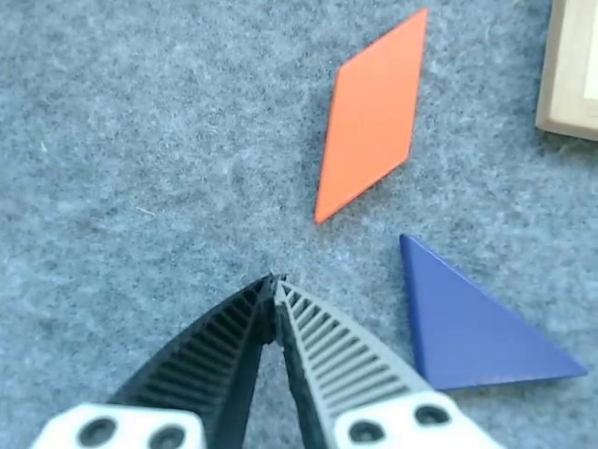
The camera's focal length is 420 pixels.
Does the point at (366, 381) appear closer to the camera than the orange parallelogram seen at (373, 117) in this picture?
Options: No | Yes
Yes
So how far away from us is the dark blue triangle seen at (471, 327) in this picture?
Options: 7in | 5in | 2in | 3in
5in
How far back from the lens is the point at (452, 352)?
Options: 15in | 8in | 5in | 3in
5in
What depth does the camera see the point at (442, 348) at?
Options: 5in | 13in | 3in | 8in
5in
Say whether the point at (190, 429) sits closer to the lens than the point at (11, 113) does.
Options: No | Yes
Yes
For this image, determine the depth of the point at (377, 220).
Options: 5in | 2in
5in
Between the orange parallelogram seen at (373, 117) and the dark blue triangle seen at (471, 327), how far is it? A rough figure will do.
3in
